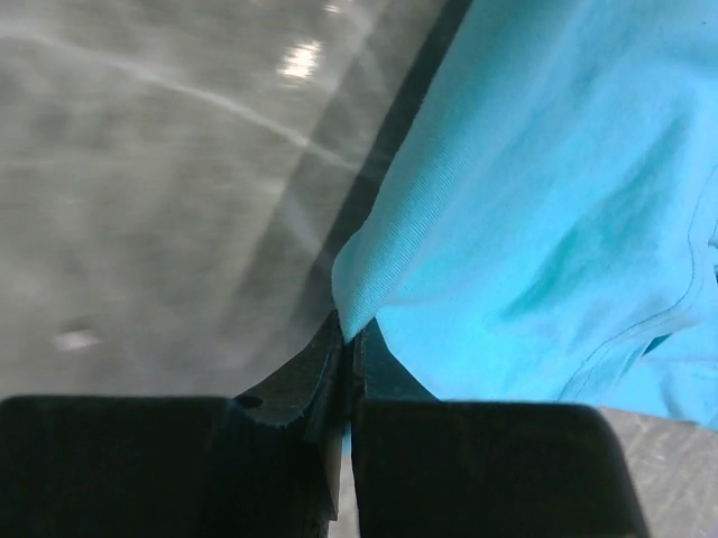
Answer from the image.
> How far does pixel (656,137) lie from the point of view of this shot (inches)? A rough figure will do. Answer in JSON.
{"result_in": 7}
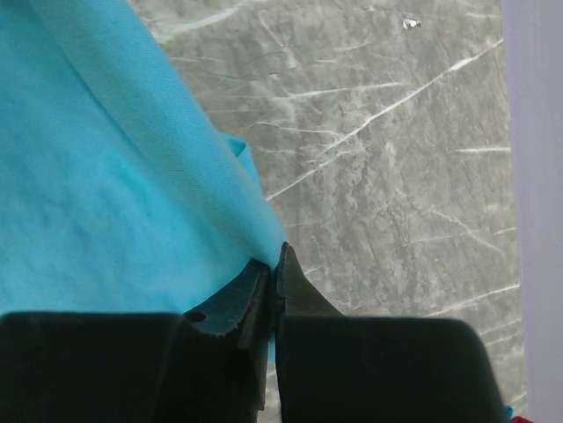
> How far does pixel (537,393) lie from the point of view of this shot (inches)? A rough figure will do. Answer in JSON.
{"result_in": 16}
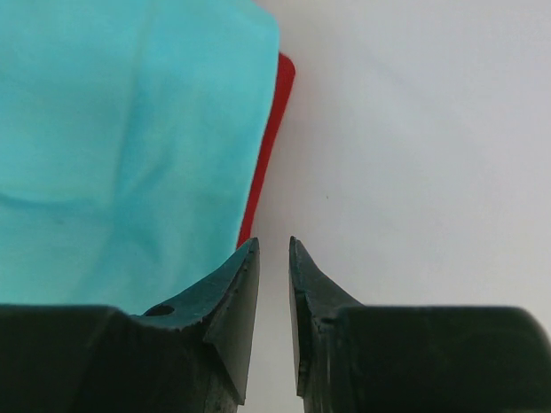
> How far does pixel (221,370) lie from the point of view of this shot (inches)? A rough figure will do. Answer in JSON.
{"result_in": 3}
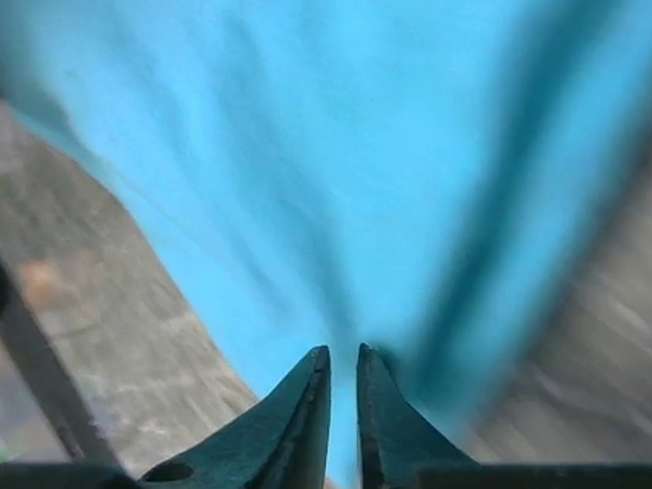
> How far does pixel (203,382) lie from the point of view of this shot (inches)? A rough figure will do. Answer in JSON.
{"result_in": 11}
